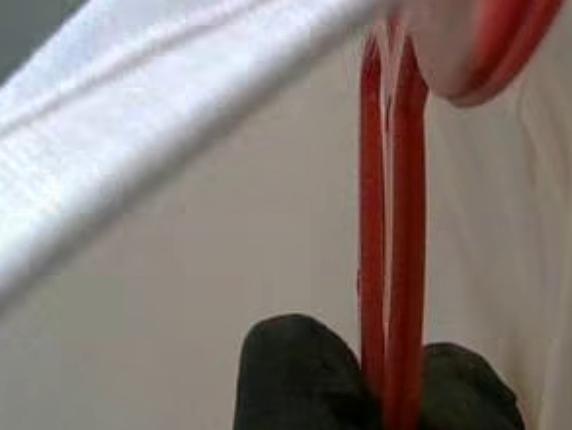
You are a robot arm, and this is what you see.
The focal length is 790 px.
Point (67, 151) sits 72 millimeters from the camera.
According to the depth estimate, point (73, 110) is 74 millimeters from the camera.
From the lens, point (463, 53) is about 68 millimeters away.
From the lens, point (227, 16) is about 75 millimeters away.
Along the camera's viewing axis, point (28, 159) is 72 millimeters out.
